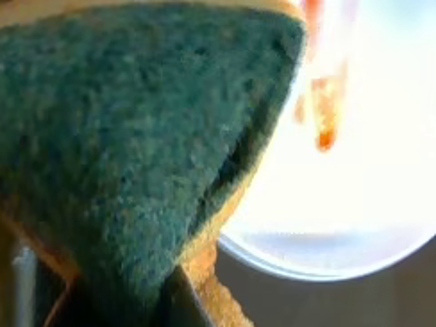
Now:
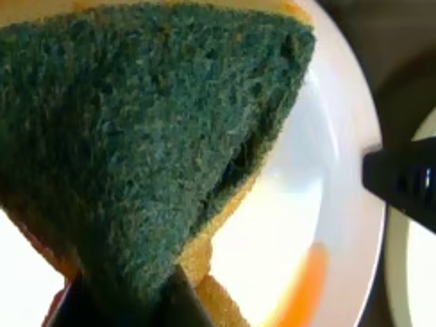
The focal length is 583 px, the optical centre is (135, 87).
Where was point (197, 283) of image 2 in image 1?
on the gripper
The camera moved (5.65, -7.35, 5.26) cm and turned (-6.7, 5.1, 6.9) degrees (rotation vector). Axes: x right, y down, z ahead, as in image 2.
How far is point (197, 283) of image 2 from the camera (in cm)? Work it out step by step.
Match in image 1: it moves with the camera, so can't triangulate
Depth by eye ~ 8.7 cm
